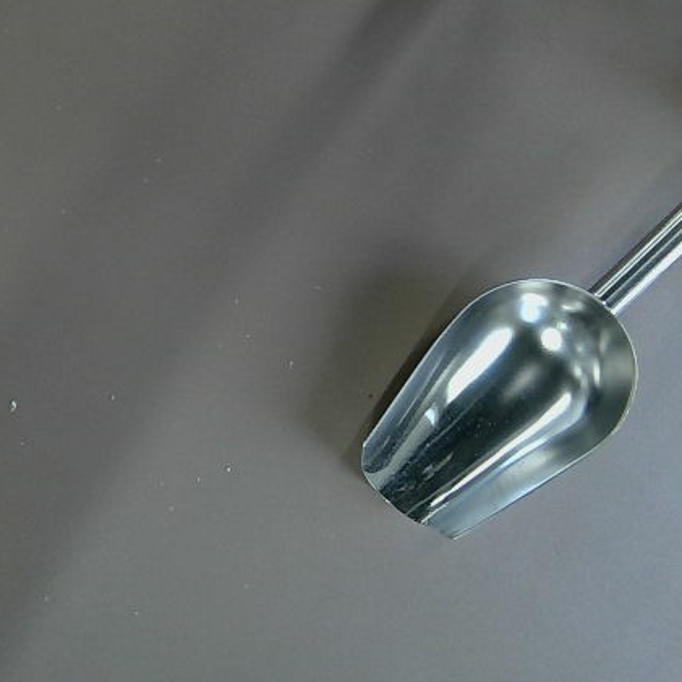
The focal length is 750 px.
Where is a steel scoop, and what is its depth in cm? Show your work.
Position in the image: (522, 386)
Edge pixels: (514, 282), (631, 399)
Size in pixels = √((631 - 514)² + (399 - 282)²) = 165 px
True size ≈ 8.1 cm
Depth = focal length · true size / size in pixels = 750 · 8.1 / 165 = 36.8 cm
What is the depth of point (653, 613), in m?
0.41
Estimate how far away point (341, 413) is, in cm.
39.6
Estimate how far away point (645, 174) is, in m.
0.41
